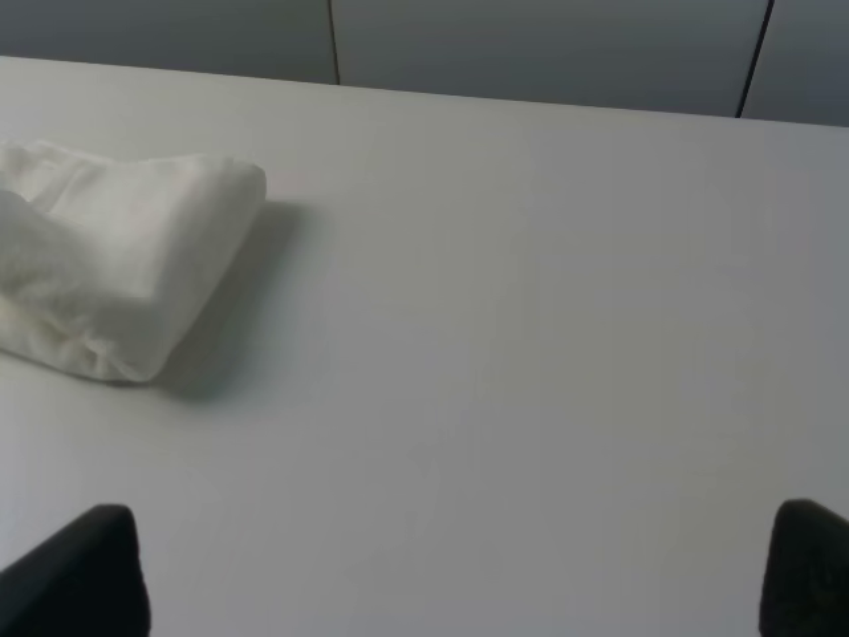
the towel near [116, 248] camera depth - 46.9 cm.
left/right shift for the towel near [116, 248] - Left by 17.1 cm.
